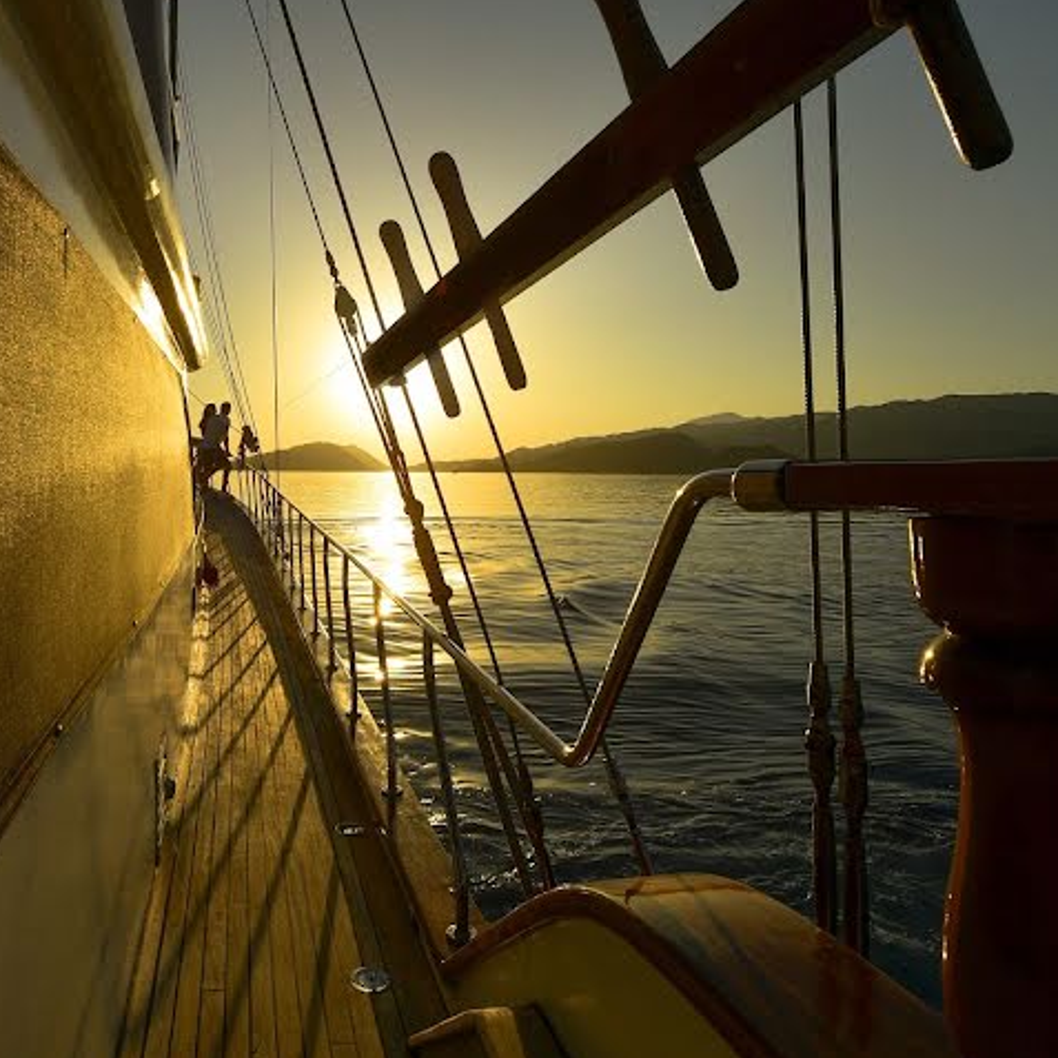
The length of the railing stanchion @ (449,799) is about 22.2 inches.
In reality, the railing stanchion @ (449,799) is 0.8 inches wide.
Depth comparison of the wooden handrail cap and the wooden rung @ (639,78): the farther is the wooden rung.
